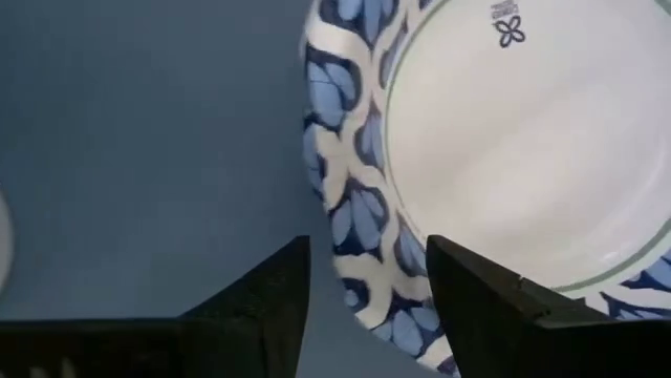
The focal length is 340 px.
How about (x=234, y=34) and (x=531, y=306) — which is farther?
(x=234, y=34)

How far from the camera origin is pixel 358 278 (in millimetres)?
102

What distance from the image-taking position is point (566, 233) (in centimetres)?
14.0

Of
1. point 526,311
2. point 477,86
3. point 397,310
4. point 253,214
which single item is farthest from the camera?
point 253,214

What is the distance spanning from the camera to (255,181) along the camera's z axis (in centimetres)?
15.1

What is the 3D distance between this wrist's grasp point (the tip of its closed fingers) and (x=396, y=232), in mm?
13

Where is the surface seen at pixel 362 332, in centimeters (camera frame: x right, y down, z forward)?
(1.1, 6.7, 16.3)

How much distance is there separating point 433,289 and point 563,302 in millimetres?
39

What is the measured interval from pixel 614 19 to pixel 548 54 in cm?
2.6

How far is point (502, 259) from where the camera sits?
5.41 inches

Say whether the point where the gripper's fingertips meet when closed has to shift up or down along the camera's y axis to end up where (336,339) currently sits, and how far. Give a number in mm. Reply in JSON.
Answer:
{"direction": "down", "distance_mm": 51}

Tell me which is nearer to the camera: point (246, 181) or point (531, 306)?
point (531, 306)

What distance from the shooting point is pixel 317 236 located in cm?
15.6

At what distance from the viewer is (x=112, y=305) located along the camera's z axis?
0.15 m

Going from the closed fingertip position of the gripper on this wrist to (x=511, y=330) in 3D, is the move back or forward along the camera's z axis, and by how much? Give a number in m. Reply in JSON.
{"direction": "back", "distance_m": 0.046}

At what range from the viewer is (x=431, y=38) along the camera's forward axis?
12.8 centimetres

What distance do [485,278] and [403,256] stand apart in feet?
0.13

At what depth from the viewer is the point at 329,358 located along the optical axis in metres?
0.16

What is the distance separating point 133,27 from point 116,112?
1.42 inches

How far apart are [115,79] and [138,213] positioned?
0.06 meters

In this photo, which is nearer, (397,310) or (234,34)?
(397,310)

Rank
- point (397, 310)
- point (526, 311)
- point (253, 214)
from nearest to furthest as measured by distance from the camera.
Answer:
point (526, 311) → point (397, 310) → point (253, 214)

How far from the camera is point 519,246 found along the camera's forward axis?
5.45 inches

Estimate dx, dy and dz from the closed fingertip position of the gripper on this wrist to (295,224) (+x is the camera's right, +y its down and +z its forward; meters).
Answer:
(-0.030, -0.005, 0.045)

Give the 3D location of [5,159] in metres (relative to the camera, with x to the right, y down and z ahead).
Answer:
(-0.141, -0.014, 0.142)

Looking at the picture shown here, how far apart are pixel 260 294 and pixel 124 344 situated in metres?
0.03

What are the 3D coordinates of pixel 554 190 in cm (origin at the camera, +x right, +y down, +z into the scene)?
(8.9, -0.1, 13.9)
